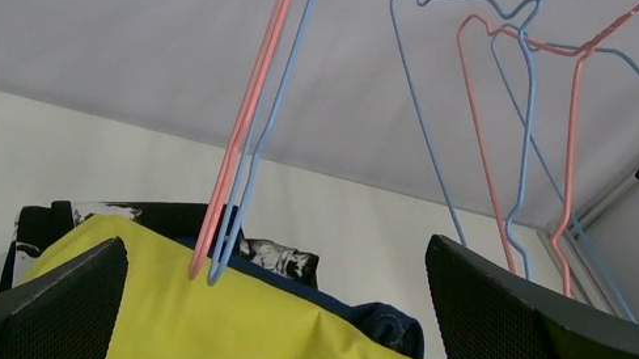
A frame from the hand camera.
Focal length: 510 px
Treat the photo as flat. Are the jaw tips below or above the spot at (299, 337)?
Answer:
Above.
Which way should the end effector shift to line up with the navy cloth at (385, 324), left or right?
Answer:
Right.
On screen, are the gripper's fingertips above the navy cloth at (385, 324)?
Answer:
Yes.
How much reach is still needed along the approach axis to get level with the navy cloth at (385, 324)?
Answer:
About 0.071 meters.
